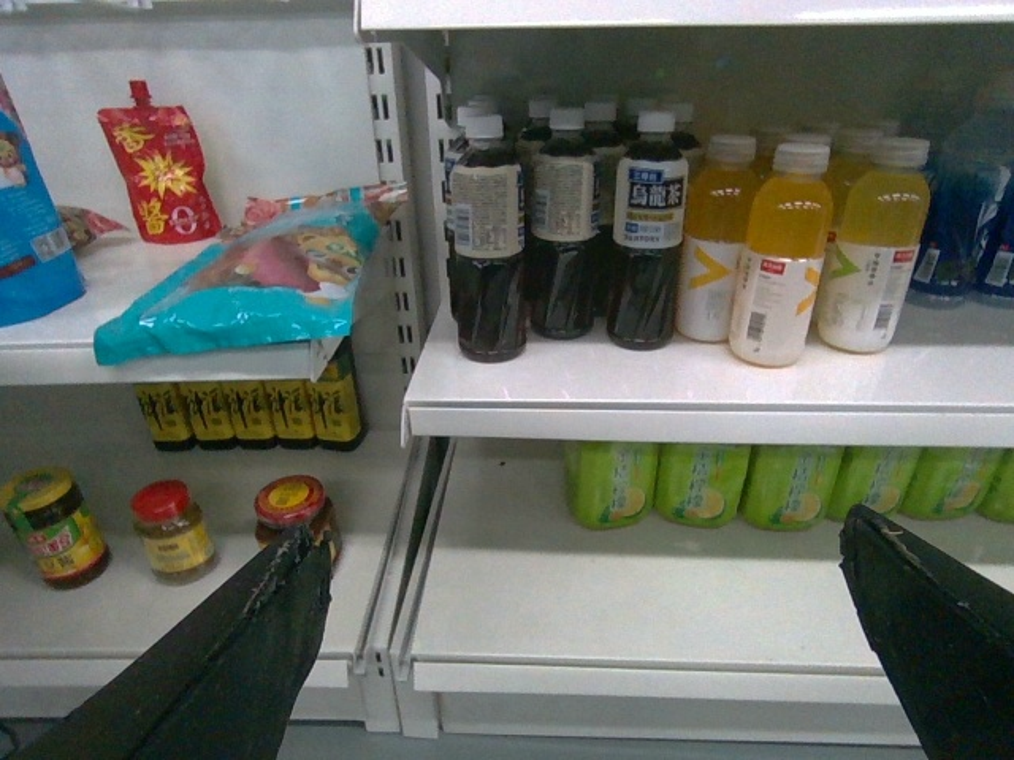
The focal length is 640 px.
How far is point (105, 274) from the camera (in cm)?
65.8
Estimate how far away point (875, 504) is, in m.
0.731
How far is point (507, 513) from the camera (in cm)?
79.2
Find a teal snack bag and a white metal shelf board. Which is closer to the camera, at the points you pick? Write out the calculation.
Teal snack bag: at (702, 475), depth ≈ 71.7 cm
White metal shelf board: at (734, 395), depth ≈ 52.6 cm
Comparison: 52.6 < 71.7
Closer to the camera: white metal shelf board
